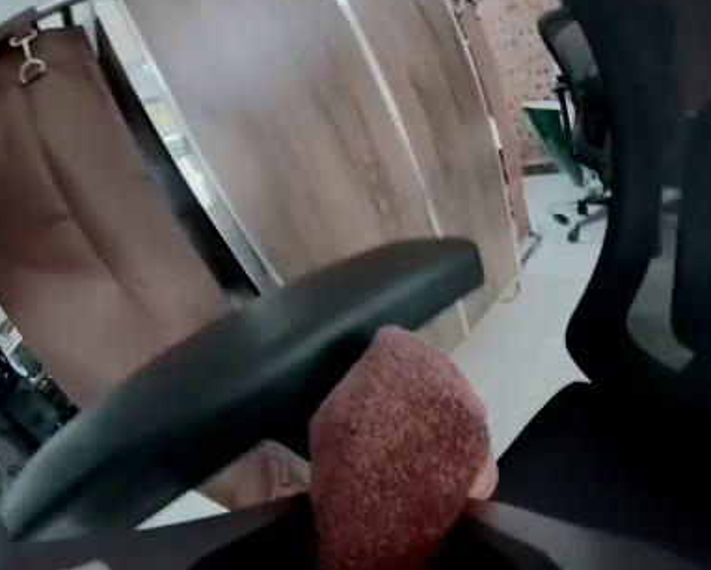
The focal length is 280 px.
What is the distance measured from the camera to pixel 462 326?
667 mm

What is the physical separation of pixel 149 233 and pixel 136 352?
148 mm

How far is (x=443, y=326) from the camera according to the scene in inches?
24.41

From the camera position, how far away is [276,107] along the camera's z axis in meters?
0.365

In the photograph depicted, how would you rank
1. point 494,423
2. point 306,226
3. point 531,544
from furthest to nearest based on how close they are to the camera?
1. point 494,423
2. point 306,226
3. point 531,544

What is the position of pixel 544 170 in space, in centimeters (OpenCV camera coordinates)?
(167.4, -112.3, 225.0)

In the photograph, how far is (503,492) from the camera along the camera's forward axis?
0.149 m

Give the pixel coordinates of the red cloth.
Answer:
(399,451)

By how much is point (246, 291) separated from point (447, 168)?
479 mm

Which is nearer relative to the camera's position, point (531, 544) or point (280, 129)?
point (531, 544)

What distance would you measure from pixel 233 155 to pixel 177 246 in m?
0.131

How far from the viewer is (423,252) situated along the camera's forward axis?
12.8 centimetres

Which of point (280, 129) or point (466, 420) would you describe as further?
point (280, 129)

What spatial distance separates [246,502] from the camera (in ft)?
1.217

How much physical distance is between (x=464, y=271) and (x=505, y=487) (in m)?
0.165

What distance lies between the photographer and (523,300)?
0.970 meters

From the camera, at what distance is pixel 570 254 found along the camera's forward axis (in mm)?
1099

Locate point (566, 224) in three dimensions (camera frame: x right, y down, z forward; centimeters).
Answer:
(114.5, -38.6, 133.6)
